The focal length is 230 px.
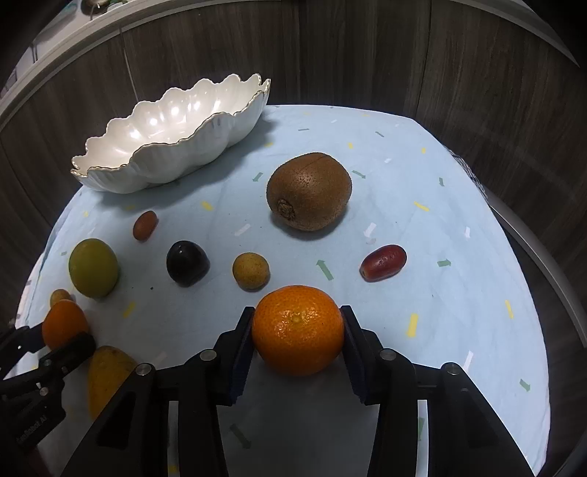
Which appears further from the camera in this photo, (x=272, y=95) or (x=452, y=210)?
(x=272, y=95)

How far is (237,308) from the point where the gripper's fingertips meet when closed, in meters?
0.037

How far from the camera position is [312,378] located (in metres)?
0.106

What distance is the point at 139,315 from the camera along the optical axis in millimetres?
128

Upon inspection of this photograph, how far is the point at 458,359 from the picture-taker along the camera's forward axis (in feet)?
0.328

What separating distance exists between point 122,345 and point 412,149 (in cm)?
35.1

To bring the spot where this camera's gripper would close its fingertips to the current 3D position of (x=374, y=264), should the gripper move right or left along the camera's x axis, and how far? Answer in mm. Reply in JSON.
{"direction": "right", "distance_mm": 46}

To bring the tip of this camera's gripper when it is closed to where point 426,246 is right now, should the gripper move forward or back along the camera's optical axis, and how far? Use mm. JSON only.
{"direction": "forward", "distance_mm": 21}

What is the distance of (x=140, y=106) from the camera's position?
0.854 feet

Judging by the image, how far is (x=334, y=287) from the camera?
13.7 cm

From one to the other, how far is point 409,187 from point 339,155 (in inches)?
3.25

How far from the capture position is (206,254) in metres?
0.157

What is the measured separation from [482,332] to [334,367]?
104 mm

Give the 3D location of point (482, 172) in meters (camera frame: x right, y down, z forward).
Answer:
(0.312, -0.136, 0.265)

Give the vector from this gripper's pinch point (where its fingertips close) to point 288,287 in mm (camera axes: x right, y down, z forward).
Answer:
(-5, -20, -22)

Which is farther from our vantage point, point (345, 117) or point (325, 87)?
point (325, 87)

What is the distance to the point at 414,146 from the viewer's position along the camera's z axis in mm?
238

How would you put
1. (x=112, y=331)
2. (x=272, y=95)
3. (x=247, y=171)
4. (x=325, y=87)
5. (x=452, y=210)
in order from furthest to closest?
(x=272, y=95)
(x=325, y=87)
(x=247, y=171)
(x=452, y=210)
(x=112, y=331)

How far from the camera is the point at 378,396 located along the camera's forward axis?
0.062m

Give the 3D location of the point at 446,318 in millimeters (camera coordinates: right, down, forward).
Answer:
(96, 41, 117)

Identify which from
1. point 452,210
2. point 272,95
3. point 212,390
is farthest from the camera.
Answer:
point 272,95

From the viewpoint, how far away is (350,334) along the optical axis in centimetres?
9.2

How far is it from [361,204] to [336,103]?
1.467 feet

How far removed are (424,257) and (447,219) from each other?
55 millimetres

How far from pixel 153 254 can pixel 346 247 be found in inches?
5.98

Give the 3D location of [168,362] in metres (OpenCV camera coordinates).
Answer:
(-0.078, 0.067, 0.110)

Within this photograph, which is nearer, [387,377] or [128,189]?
[387,377]
